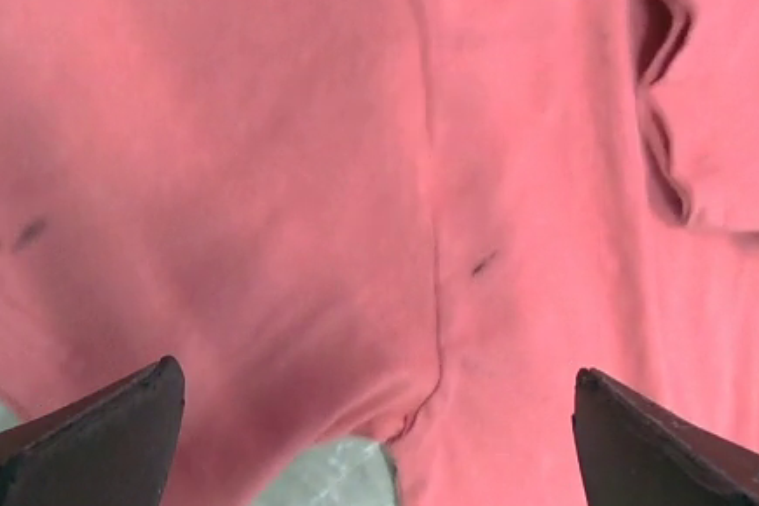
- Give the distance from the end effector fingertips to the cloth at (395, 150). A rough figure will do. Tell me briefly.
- The separation between the fingertips and the cloth at (395, 150) measures 11 cm.
